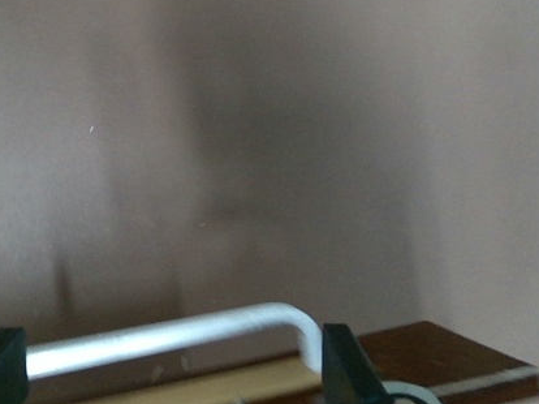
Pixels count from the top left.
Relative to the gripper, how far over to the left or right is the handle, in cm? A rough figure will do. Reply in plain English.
8 cm left, approximately.
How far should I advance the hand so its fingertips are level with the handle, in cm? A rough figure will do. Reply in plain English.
Approx. 11 cm.
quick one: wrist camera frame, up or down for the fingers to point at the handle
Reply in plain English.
It's down.
